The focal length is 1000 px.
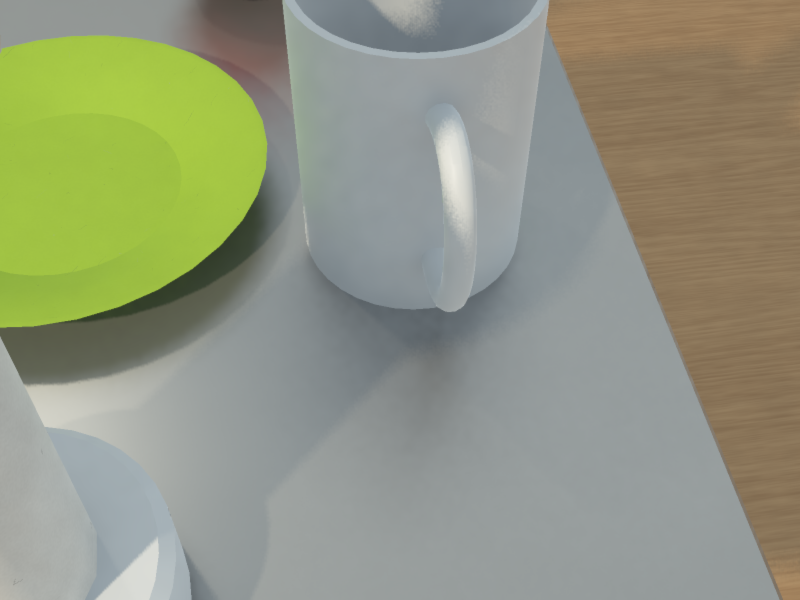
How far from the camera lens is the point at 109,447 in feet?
0.98

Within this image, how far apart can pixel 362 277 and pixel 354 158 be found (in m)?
0.06

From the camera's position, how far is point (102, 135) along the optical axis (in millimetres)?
431

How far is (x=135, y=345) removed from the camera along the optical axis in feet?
1.19

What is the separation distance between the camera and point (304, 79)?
31.7 centimetres

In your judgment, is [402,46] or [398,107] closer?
[398,107]

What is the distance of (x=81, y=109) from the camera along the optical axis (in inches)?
17.35

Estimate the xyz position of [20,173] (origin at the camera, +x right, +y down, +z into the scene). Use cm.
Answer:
(-15.7, -5.2, 41.6)

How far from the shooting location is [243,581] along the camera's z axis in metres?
0.31

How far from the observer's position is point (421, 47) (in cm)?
38.2

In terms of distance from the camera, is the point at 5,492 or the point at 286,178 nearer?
the point at 5,492

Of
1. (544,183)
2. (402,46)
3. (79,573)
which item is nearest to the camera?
(79,573)

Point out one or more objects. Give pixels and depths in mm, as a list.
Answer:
- mug [391, 147]: 314 mm

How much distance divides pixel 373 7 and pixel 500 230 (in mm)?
93

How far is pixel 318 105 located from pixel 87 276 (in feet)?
0.39

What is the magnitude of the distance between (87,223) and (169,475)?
4.76 inches

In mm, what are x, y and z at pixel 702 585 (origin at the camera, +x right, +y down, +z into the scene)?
(92, 87, 305)

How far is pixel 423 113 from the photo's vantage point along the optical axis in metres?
0.30
